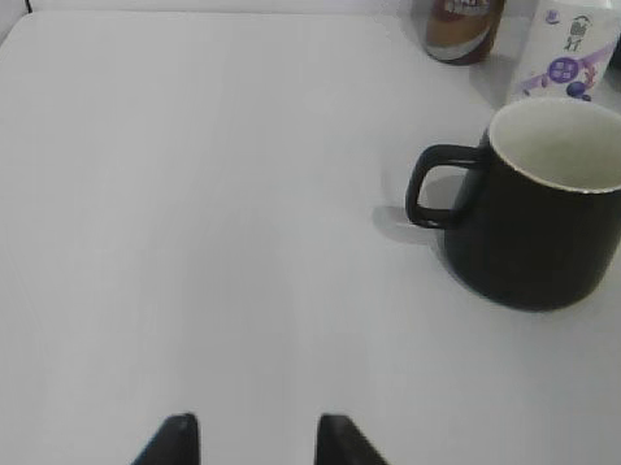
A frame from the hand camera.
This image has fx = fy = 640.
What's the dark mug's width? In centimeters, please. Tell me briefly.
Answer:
The span of the dark mug from edge to edge is 11 cm.
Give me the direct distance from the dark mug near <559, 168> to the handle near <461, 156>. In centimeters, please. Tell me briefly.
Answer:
As the crow flies, the dark mug near <559, 168> to the handle near <461, 156> is 7 cm.
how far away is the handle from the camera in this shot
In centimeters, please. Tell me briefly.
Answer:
The estimated depth of the handle from the camera is 35 cm.
